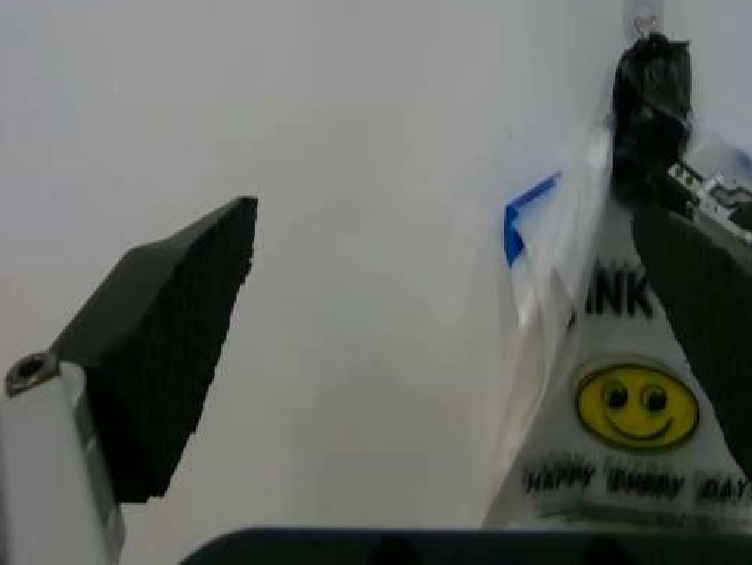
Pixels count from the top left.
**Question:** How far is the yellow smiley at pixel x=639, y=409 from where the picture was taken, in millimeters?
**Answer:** Somewhere near 459 millimeters.

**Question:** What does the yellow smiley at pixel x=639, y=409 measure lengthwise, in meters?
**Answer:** That's around 0.109 meters.

